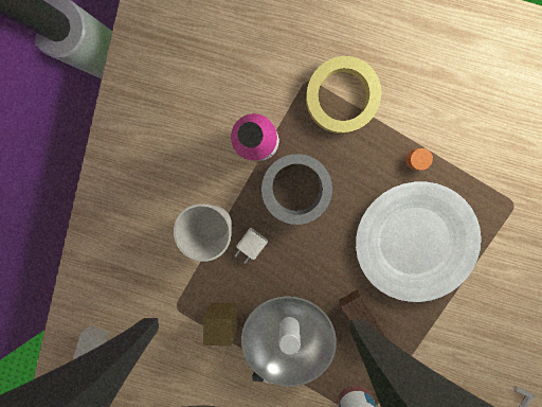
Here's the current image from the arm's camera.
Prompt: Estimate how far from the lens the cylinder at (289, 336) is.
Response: 52.3 centimetres

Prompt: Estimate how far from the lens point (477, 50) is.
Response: 52.4 centimetres

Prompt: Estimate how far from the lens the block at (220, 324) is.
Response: 53.3 centimetres

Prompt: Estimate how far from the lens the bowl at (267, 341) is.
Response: 59.1 centimetres

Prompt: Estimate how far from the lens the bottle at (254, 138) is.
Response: 41.6 centimetres

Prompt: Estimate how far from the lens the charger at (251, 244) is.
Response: 55.8 centimetres

